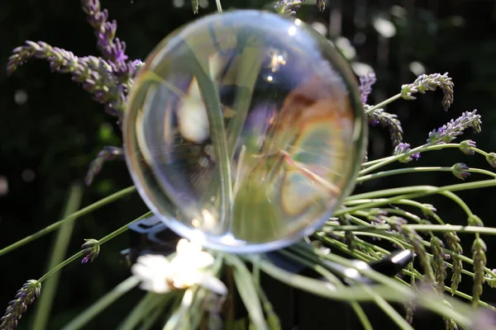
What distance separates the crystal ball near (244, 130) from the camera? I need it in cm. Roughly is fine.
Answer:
It's 32 centimeters away.
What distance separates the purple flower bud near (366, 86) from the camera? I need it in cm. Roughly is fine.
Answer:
It's 41 centimeters away.
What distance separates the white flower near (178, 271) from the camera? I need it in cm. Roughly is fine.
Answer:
It's 29 centimeters away.
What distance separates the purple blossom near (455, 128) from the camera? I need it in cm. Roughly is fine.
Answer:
It's 38 centimeters away.
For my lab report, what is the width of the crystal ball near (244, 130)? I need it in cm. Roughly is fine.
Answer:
Just about 9 centimeters.
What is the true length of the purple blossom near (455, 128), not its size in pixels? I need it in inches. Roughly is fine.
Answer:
1 inch, roughly.
